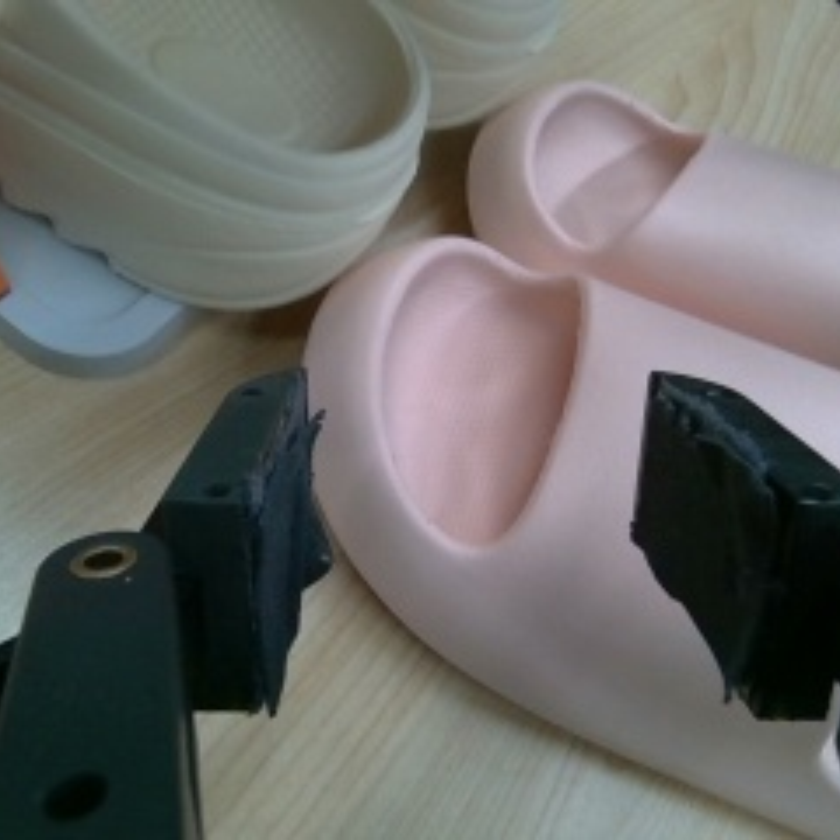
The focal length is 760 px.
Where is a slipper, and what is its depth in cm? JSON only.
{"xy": [481, 358], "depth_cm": 21.2}
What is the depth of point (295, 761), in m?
0.172
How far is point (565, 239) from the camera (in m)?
0.224
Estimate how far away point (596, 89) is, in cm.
25.0
